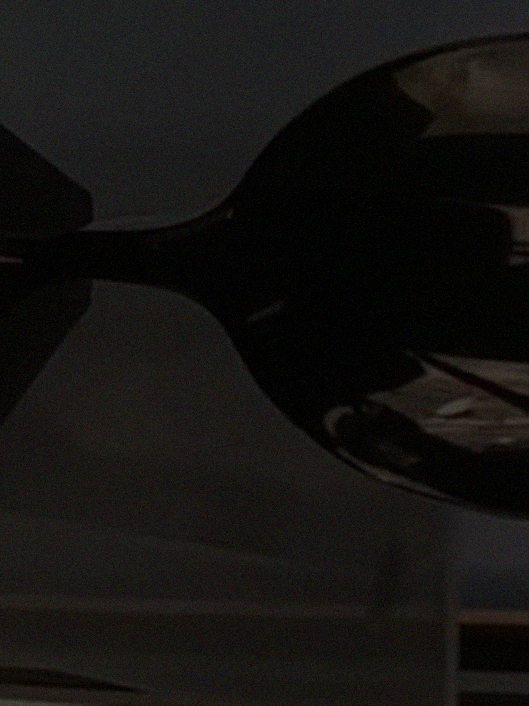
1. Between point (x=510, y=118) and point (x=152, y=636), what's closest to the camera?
point (x=510, y=118)
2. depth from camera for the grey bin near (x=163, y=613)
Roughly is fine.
31 cm
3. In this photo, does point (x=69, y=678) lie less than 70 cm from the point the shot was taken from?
yep
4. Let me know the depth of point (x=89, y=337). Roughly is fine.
29 cm
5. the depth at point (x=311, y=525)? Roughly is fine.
29 cm
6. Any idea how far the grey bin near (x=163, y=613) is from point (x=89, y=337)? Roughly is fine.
9 cm
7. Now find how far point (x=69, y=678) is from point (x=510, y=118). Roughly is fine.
28 cm
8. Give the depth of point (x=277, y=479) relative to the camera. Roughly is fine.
29 cm
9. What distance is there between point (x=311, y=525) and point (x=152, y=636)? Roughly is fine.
6 cm
